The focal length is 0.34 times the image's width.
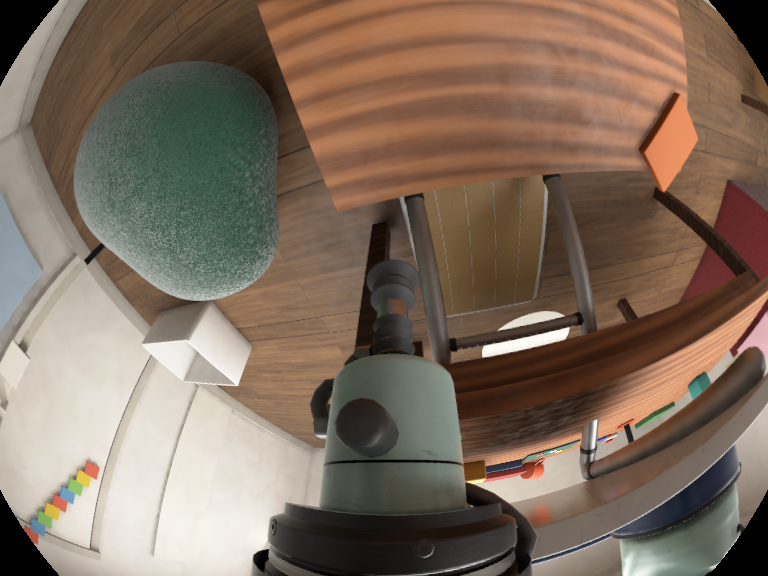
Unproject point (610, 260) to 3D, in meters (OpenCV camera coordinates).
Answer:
(1.235, -0.150, 1.044)

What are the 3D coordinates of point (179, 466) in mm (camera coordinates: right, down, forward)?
(-1903, 1661, 1490)

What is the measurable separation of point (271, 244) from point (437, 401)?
75.5 centimetres

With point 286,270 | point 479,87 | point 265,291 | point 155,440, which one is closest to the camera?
point 479,87

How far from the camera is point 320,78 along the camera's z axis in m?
0.268

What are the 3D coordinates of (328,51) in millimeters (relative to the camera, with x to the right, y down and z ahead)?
(-74, -314, 241)

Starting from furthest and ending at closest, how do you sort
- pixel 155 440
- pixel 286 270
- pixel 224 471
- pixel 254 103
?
1. pixel 224 471
2. pixel 155 440
3. pixel 286 270
4. pixel 254 103

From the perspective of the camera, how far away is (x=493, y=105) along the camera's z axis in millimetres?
282

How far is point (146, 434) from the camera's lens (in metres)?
1.325

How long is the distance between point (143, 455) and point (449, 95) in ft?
9.413

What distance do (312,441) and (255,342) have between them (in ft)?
8.975

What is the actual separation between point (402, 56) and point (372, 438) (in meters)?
0.389

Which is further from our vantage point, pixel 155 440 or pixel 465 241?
pixel 155 440

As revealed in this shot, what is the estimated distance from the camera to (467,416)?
37.6 centimetres

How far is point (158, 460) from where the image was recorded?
4.352 ft

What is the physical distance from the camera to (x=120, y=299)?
1375 mm

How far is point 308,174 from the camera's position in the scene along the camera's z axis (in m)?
0.874

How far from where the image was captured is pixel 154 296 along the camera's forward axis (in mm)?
1382

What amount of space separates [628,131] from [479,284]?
810mm

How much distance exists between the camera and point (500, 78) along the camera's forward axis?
25.3 centimetres

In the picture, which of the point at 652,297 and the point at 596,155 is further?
the point at 652,297

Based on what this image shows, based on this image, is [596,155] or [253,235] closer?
[596,155]

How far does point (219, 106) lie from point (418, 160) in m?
0.434
